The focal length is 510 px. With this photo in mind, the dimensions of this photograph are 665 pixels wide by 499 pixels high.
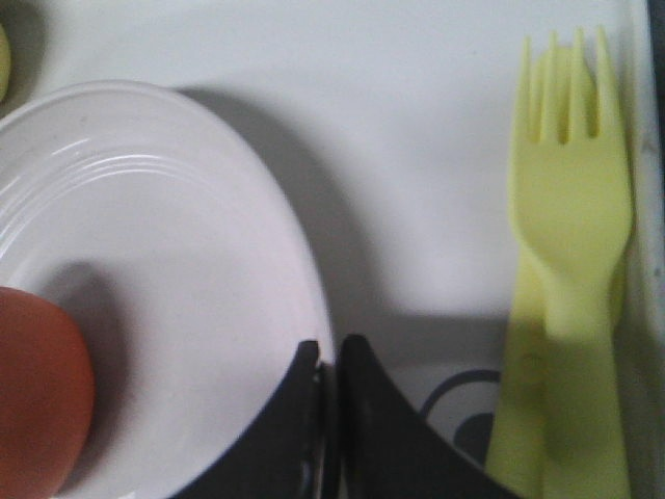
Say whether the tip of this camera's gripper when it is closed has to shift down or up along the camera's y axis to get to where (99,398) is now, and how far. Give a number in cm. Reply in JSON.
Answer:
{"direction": "down", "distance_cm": 1.8}

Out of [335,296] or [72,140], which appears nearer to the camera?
[335,296]

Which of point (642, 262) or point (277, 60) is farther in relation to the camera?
point (277, 60)

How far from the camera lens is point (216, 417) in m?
0.145

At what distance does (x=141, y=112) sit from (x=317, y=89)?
0.055 metres

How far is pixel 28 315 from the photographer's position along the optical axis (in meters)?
0.143

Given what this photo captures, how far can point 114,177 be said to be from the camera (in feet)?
0.557

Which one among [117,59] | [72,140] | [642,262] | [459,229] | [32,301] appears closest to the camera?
[642,262]

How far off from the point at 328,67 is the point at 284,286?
6.8cm

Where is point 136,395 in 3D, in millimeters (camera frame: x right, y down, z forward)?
(-58, 48, 156)

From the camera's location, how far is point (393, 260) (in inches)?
5.24

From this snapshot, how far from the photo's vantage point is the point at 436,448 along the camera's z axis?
0.071 metres

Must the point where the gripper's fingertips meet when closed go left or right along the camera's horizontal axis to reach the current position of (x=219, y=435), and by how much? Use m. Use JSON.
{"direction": "left", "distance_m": 0.034}

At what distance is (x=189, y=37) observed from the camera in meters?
0.185

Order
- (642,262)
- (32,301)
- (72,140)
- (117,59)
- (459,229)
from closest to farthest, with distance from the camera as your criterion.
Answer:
(642,262)
(459,229)
(32,301)
(72,140)
(117,59)

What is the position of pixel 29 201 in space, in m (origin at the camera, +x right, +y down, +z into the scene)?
(-0.105, -0.013, 0.181)

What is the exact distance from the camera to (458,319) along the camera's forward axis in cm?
12.3

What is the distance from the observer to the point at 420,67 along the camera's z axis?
0.143 metres

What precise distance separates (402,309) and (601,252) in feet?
0.153

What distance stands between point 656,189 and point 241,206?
10.1 centimetres

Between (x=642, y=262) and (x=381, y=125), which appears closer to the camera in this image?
(x=642, y=262)

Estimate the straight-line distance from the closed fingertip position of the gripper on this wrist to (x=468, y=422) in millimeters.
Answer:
30

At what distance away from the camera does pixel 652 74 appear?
108 millimetres

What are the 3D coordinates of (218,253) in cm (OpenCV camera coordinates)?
(-3.3, 0.5, 15.1)

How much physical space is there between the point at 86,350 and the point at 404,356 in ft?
0.330

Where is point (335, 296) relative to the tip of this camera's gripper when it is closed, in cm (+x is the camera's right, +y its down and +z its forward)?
(-0.1, -1.6, 2.1)

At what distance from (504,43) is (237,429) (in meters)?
0.126
